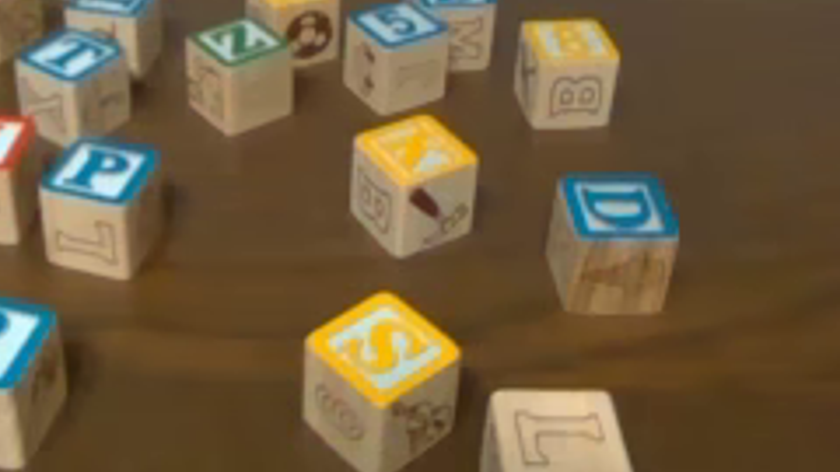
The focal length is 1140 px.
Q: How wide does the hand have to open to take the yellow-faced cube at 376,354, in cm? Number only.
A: 4.0
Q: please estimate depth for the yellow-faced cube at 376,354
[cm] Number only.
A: 28.2
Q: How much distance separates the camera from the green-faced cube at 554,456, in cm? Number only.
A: 25.9
